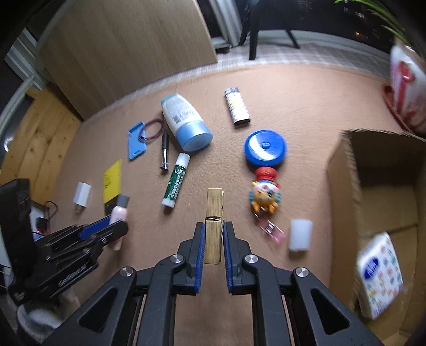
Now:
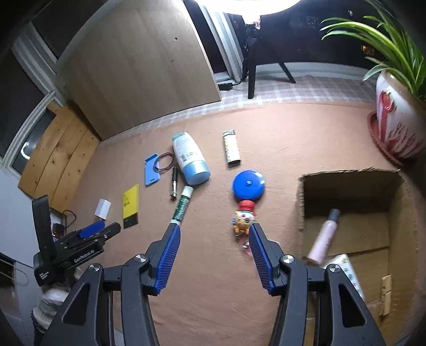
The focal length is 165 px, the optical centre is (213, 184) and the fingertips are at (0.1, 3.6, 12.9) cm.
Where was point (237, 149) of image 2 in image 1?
[244, 107]
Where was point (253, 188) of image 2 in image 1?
[272, 151]
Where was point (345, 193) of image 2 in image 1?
[379, 160]
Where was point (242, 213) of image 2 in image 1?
[263, 184]
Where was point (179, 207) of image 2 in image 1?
[172, 182]
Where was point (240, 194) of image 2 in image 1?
[256, 159]
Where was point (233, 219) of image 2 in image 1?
[249, 194]
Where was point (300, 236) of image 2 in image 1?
[357, 210]
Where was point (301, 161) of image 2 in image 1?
[323, 123]
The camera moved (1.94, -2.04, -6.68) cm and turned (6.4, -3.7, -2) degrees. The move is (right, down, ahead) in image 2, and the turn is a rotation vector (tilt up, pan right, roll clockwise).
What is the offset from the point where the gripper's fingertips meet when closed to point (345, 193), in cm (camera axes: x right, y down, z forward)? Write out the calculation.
In image 1: (379, 160)
Lens distortion: too large to triangulate
Estimated depth ≈ 17.1 cm
Right of the camera ≈ 18.0 cm
Down from the camera ≈ 1.3 cm
Offset = (right, down, depth) − fingertips = (18.0, 1.3, 17.1) − (0.1, 3.6, 12.9) = (17.9, -2.3, 4.2) cm
Is that point where the fingertips would close? no
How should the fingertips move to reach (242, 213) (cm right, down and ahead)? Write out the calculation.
In image 1: (263, 184)
Lens distortion: small
With the camera's turn undone = (263, 184) rotated by (-6.4, 3.7, 2) degrees = (275, 205)
Parallax in x = 275 − 242 = 33 px
Pixels from centre = 275 − 213 = 62 px
Depth = (focal length × move right − pixels from centre × move ahead) ÷ parallax = (165 × 1.94 − 62 × (-6.68)) ÷ 33 = (320.1 − (-414.16)) ÷ 33 = 734.26 ÷ 33 = 22.3 cm
Right of the camera = (x − centre x) × depth ÷ focal length = (242 − 213) × 22.3 ÷ 165 = 3.9 cm
Down from the camera = (y − centre y) × depth ÷ focal length = (213 − 184) × 22.3 ÷ 165 = 3.9 cm
Offset = (right, down, depth) − fingertips = (3.9, 3.9, 22.3) − (0.1, 3.6, 12.9) = (3.8, 0.3, 9.4) cm
Is that point where the fingertips would close? no
